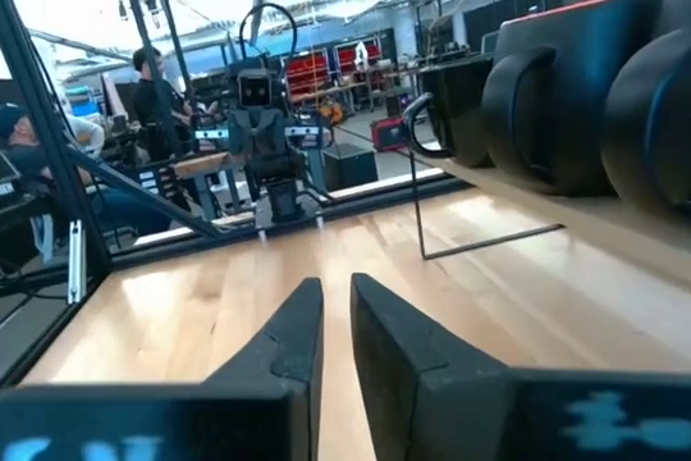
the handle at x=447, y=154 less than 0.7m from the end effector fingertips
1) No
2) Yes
2) Yes

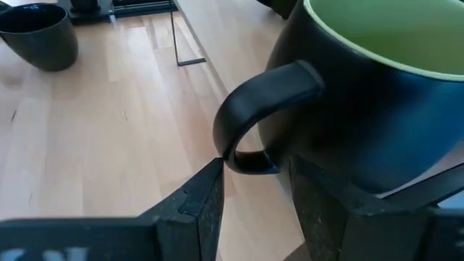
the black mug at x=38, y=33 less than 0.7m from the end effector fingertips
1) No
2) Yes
2) Yes

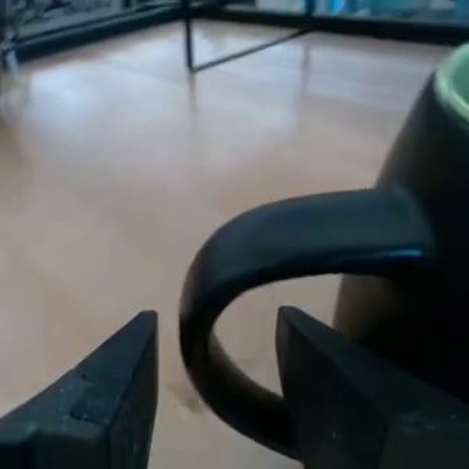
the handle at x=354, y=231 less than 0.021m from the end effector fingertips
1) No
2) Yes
1) No

